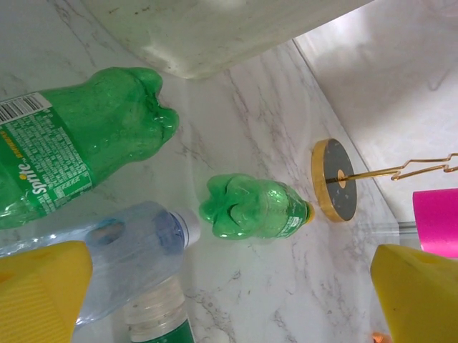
If the robot picked up the Sprite bottle seen at (72, 153), it would carry it to the small green bottle seen at (254, 207) by moving it to the right in the frame.
the Sprite bottle seen at (72, 153) is the destination; in depth from the camera, the small green bottle seen at (254, 207) goes closer
Along the image's vertical axis, the small green bottle seen at (254, 207) is displaced from the Sprite bottle seen at (72, 153) in this direction: down.
